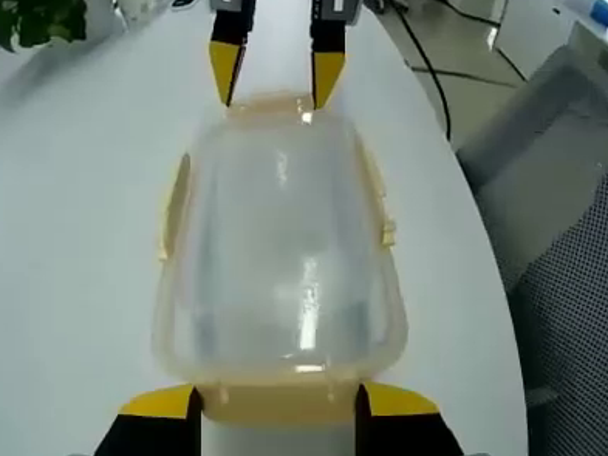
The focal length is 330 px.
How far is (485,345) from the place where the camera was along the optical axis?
0.662ft

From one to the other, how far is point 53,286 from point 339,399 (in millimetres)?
251

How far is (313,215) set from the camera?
23.3cm

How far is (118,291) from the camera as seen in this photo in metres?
0.219

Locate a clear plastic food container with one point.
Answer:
(280, 248)

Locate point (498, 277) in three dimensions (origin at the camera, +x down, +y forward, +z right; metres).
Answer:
(0.040, 0.232, 0.159)

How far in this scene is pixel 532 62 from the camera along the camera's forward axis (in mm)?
1839

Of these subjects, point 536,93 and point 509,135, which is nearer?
point 536,93

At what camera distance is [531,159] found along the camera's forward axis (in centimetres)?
24.6

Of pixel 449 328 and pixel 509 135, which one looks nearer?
pixel 449 328

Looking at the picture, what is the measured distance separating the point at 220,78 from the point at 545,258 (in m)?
0.299

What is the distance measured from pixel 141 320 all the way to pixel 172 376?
2.02 inches

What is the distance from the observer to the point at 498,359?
195 mm

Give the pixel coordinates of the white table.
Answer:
[10, 248]

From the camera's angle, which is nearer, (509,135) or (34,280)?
(34,280)

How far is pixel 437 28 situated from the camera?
2375 millimetres

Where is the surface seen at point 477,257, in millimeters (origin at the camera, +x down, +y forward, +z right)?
(24, 242, 143)

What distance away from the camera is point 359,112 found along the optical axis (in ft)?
1.109

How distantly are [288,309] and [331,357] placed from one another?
0.131 ft
